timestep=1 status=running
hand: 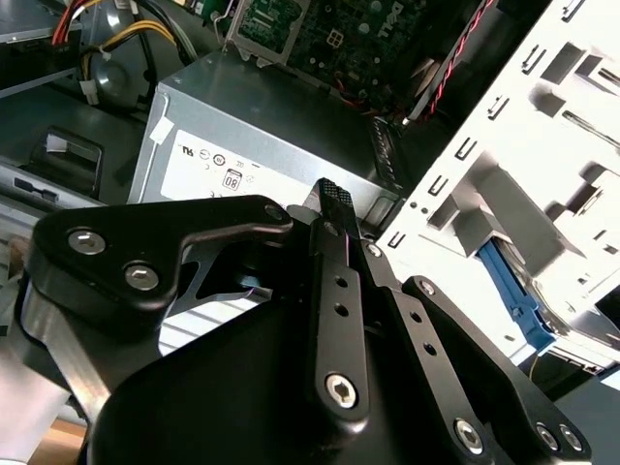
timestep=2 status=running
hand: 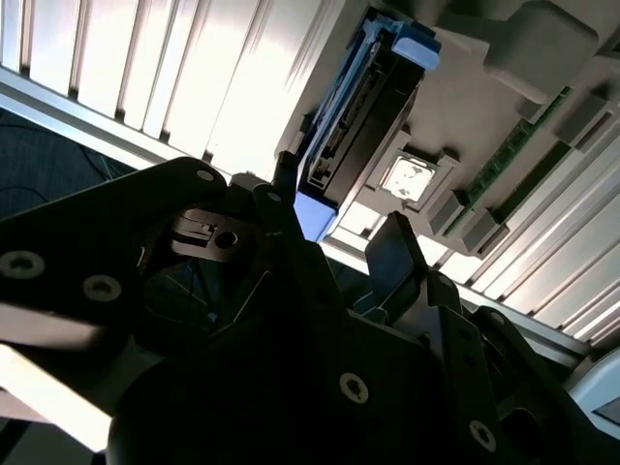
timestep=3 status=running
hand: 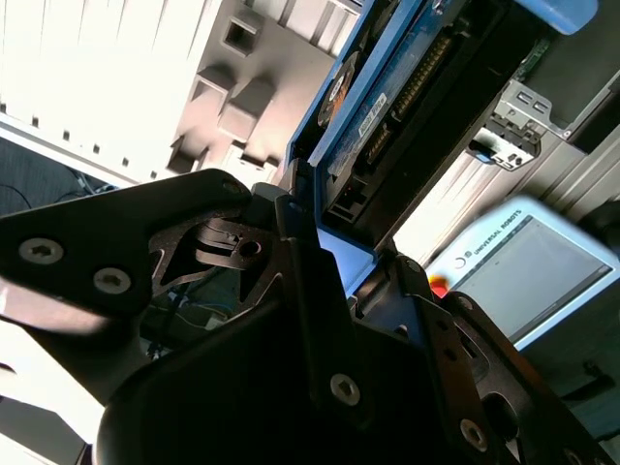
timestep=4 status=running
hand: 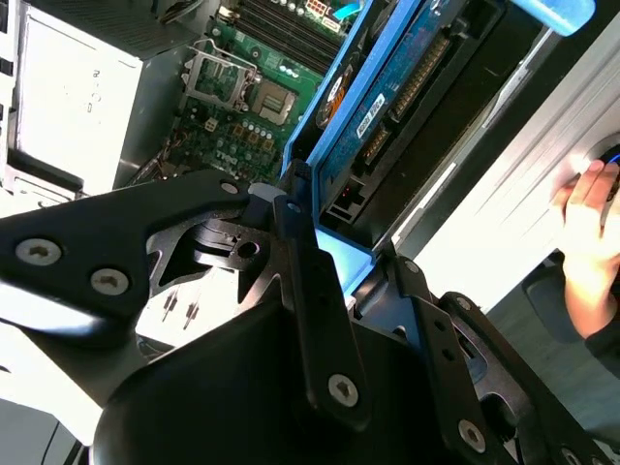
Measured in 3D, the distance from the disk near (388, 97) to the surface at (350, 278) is 6.3 centimeters.
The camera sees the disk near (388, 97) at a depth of 12.3 centimeters.
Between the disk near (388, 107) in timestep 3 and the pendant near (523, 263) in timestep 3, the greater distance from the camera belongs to the pendant.
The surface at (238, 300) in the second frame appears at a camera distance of 9.5 centimeters.
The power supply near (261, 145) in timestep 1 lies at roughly 20.3 centimeters from the camera.
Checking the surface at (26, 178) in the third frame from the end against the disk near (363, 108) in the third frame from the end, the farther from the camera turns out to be the surface at (26, 178) in the third frame from the end.
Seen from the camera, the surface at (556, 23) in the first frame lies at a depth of 15.1 centimeters.
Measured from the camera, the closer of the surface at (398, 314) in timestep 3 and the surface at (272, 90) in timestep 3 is the surface at (398, 314) in timestep 3.
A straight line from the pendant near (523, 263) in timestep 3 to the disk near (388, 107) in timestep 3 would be 49.8 centimeters long.
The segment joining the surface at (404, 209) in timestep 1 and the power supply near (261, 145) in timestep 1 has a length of 8.3 centimeters.
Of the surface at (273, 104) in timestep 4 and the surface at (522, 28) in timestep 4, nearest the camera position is the surface at (522, 28) in timestep 4.
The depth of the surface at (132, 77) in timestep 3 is 45.5 centimeters.
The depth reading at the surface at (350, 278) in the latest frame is 13.8 centimeters.
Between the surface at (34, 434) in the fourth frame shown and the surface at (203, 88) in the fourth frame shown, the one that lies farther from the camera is the surface at (34, 434) in the fourth frame shown.
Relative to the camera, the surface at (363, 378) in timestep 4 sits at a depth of 7.0 centimeters.
